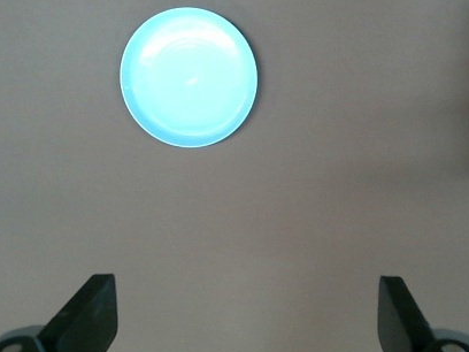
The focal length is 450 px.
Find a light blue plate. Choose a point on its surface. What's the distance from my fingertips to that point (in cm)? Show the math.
Where the fingertips would meet: at (246, 301), depth: about 16.4 cm
Light blue plate: at (187, 64), depth: about 60.0 cm
Forward = object depth - fingertip depth = 60.0 - 16.4 = 43.6 cm
Right of the fingertips: about -10.7 cm
Down from the fingertips: about -15.3 cm
Straight-line distance = sqrt(forward^2 + right^2 + down^2) = sqrt(43.6^2 + (-10.7)^2 + (-15.3)^2) = 47.4 cm
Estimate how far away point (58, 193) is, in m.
0.644
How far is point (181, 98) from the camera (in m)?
0.609
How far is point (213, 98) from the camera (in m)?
0.606
